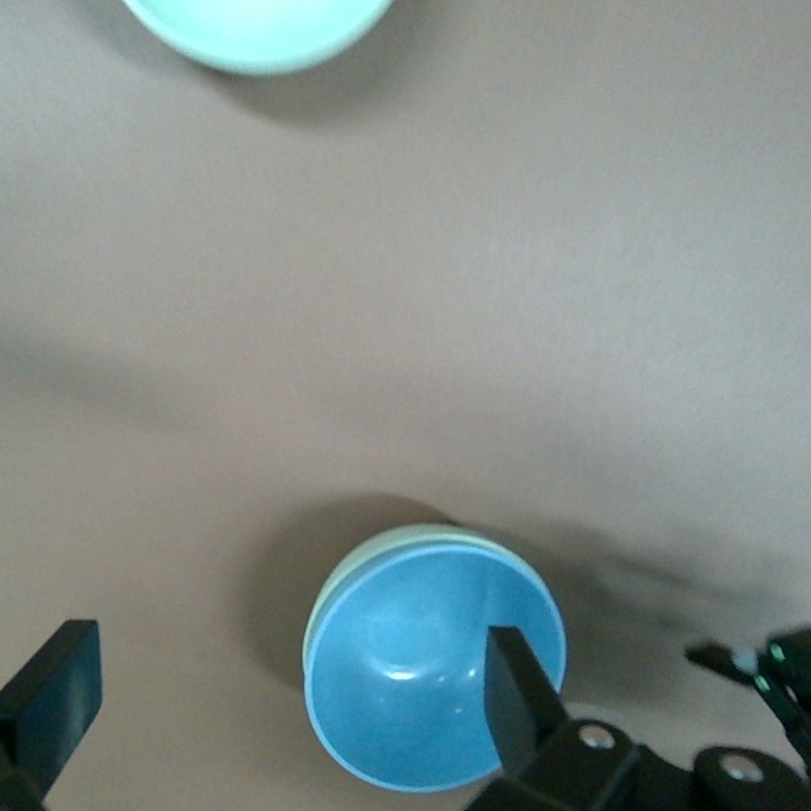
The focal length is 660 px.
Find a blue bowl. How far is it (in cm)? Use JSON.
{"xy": [406, 609], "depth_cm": 37.5}
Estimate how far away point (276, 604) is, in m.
0.386
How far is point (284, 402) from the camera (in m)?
0.356
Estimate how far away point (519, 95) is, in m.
0.323
